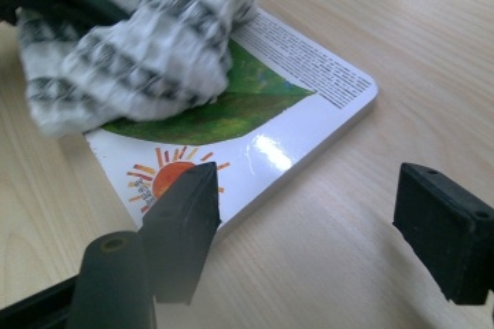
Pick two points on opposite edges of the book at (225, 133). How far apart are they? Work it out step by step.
Real size ~ 12.6 cm
Opposite edges: (125, 205), (335, 55)
Size in pixels = sqrt((335 - 125)**2 + (205 - 55)**2) = 258 px
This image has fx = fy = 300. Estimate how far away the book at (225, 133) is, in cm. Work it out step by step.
Depth = focal length * real size / size in pixels = 300 * 12.6 / 258 = 14.7 cm
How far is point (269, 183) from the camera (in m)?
0.126
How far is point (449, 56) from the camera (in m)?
0.160
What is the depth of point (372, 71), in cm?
16.3
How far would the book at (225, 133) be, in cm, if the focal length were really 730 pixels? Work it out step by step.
Depth = focal length * real size / size in pixels = 730 * 12.6 / 258 = 35.7 cm
